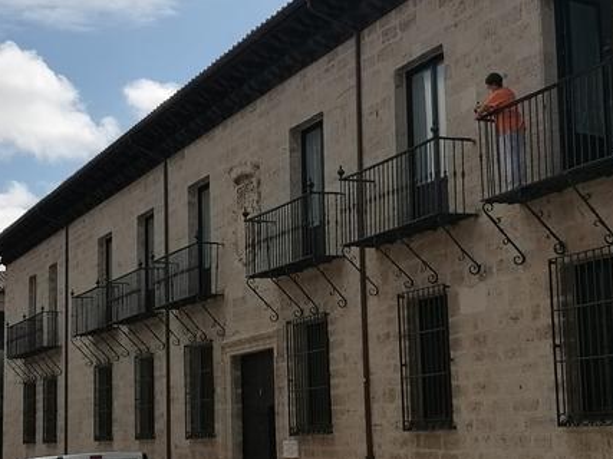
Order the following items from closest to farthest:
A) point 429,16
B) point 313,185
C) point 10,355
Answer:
point 429,16 < point 313,185 < point 10,355

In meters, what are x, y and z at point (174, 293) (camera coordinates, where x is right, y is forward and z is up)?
(-2.58, 23.31, -1.24)

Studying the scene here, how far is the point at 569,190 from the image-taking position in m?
12.9

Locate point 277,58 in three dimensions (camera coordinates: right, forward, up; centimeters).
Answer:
(-48, 1979, 281)

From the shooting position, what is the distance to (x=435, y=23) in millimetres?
15676

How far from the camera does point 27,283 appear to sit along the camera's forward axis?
3491 cm

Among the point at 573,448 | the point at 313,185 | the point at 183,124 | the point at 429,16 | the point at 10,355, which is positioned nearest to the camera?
the point at 573,448

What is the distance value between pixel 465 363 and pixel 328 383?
12.5 ft

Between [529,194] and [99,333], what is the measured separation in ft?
53.5

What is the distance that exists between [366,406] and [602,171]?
231 inches

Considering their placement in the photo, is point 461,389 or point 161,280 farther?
point 161,280

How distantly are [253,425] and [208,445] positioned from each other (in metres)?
1.59

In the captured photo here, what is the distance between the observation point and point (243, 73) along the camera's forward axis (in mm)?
20838

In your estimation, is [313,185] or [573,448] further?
[313,185]

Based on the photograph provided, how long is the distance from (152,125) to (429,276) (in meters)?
10.7

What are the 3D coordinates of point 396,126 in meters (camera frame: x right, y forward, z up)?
(1.22, 16.44, 1.39)

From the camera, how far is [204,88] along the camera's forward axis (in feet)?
72.4

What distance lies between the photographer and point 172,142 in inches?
964

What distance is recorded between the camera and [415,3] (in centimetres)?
1620

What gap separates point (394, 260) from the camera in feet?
52.8

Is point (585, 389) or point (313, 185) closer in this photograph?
point (585, 389)

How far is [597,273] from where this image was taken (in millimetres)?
12579

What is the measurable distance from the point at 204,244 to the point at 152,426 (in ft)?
15.1
